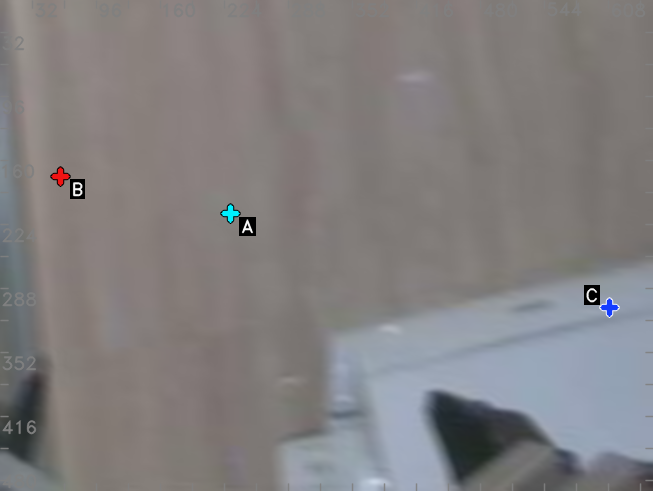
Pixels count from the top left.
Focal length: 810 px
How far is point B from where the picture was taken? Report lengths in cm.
107.8
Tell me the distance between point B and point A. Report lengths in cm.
24.0
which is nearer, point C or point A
point C
